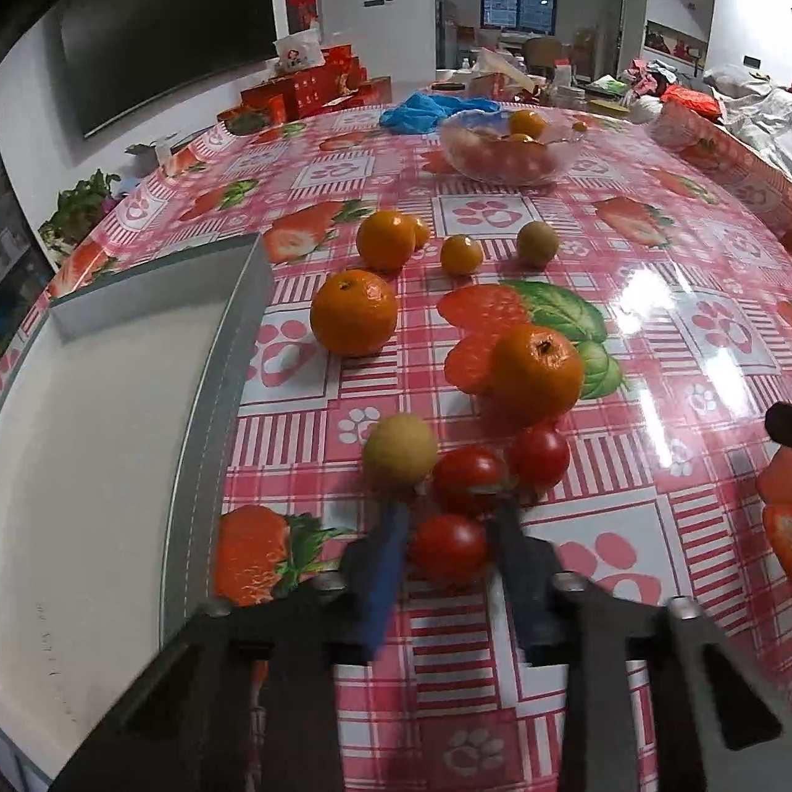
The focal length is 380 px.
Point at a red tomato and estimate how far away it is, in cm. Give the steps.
Location: (462, 470)
Edge pixels: (431, 474), (500, 484)
Apparent span = sqrt((500 - 431)^2 + (484 - 474)^2) = 70 px
Real span ≈ 2.3 cm
Distance = focal length * real span / apparent span = 380 * 2.3 / 70 = 12.5 cm
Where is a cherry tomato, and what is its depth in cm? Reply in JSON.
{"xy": [447, 550], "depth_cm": 10.5}
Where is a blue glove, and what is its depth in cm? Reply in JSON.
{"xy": [416, 116], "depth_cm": 36.0}
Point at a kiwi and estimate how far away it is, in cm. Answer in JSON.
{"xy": [537, 244], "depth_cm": 19.3}
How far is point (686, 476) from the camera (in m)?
0.134
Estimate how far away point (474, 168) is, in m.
0.257
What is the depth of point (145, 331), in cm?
18.0
